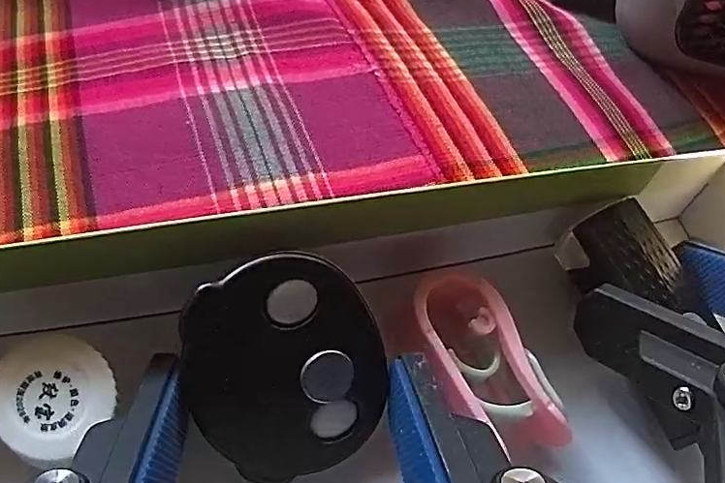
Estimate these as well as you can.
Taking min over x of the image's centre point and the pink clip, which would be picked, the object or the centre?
the centre
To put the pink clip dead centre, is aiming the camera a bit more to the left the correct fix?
no
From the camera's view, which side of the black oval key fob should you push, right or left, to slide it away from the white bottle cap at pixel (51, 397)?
left
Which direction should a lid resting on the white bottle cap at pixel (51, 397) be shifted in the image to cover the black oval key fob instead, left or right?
right
